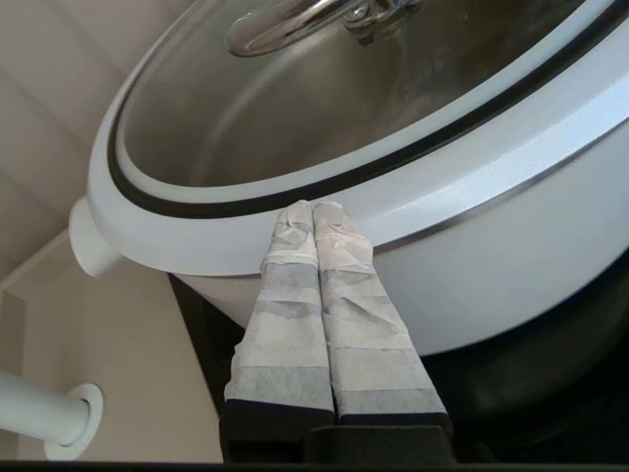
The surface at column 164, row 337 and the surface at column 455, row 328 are 209 mm apart.
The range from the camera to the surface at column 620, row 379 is 191 mm.
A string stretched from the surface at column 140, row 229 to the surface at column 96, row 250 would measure 85 mm.
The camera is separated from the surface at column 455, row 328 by 198 mm.
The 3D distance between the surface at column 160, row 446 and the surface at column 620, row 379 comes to 245 mm.
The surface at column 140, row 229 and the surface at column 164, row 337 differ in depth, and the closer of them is the surface at column 140, row 229.
